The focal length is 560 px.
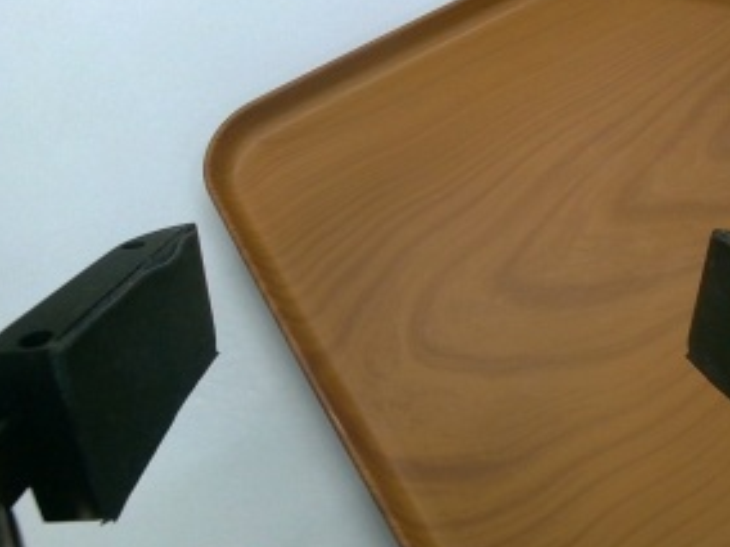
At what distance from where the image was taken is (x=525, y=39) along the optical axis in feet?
0.812

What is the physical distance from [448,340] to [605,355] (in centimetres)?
5.3

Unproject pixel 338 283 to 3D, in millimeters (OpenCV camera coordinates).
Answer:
(-10, 4, 208)

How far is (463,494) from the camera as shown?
17.1 centimetres

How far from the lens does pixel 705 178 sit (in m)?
0.204

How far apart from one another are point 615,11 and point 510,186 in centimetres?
11.1

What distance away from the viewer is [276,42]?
273mm

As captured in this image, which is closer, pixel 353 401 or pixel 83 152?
pixel 353 401

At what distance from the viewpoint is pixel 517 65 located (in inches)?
9.51

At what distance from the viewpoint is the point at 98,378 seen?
2.86 inches

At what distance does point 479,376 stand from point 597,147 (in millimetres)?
106

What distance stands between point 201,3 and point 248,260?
0.165 meters

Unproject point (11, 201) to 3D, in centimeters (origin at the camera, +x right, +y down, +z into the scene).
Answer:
(-15.0, -3.1, 25.1)

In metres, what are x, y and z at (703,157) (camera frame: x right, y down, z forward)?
(0.133, -0.046, 0.208)

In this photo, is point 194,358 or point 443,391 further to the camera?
point 443,391

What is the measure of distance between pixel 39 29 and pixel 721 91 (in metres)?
0.329

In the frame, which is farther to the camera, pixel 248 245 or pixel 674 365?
pixel 248 245

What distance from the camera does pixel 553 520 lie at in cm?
16.4

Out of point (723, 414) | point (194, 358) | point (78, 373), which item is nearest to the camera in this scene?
point (78, 373)

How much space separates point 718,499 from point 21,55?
0.355 m

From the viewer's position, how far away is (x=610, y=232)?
200 millimetres

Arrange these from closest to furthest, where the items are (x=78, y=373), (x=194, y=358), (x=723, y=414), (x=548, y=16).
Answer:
(x=78, y=373)
(x=194, y=358)
(x=723, y=414)
(x=548, y=16)

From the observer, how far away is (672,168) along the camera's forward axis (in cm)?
20.8
